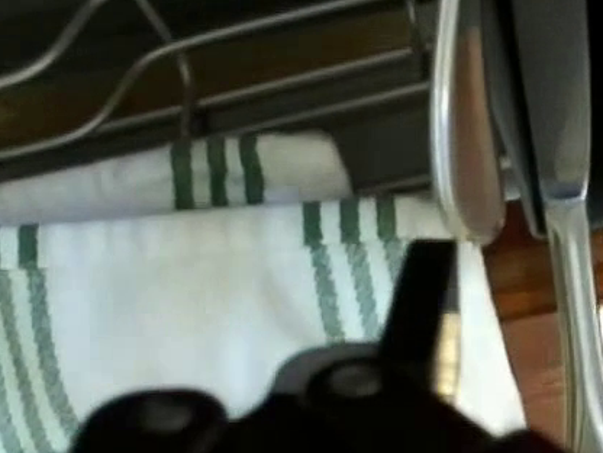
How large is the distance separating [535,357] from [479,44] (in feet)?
0.524

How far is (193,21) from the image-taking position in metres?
0.386

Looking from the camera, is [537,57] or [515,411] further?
[515,411]

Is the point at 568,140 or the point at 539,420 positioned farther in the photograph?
the point at 539,420

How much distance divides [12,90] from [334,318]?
0.151 m

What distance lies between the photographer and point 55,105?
1.336 ft

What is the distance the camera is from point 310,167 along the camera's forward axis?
1.106 ft

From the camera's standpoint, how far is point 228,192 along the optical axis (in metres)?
0.346

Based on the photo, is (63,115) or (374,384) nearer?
(374,384)

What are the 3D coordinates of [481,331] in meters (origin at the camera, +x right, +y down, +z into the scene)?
(0.057, 0.034, 0.337)

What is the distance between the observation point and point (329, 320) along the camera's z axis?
0.342 m

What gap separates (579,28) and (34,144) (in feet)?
0.695

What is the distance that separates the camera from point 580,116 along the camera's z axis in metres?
0.254

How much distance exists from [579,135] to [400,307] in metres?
0.137

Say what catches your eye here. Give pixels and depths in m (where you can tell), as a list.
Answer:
- knife (576, 294)
- striped towel (183, 294): 0.350 m

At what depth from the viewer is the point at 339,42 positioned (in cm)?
38.6

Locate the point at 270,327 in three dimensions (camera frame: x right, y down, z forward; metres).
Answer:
(-0.009, 0.031, 0.347)

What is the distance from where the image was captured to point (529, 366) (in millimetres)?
364
